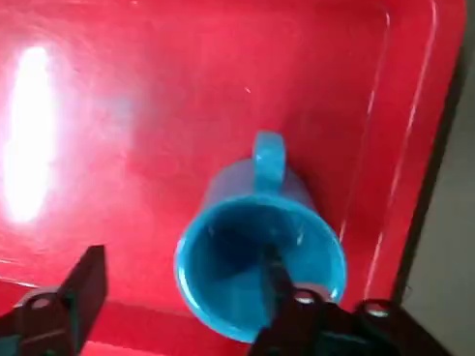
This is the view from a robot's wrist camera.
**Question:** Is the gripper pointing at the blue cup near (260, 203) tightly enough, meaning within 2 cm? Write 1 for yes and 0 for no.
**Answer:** 0

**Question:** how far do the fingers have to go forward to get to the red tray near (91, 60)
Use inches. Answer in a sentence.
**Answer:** Depth-wise, along the approach, the red tray near (91, 60) lies in front of the fingers by 3.2 in.

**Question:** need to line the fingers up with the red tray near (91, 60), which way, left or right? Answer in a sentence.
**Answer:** In this image, the red tray near (91, 60) sits on the gripper's left.

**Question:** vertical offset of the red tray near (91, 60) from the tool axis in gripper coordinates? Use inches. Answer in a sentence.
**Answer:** In the end effector's frame, the vertical correction needed to align with the red tray near (91, 60) is 3.4 in up.

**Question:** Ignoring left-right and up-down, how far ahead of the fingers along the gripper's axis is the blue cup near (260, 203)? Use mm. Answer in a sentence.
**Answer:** The gripper's remaining advance to be level with the blue cup near (260, 203) is 11 mm.

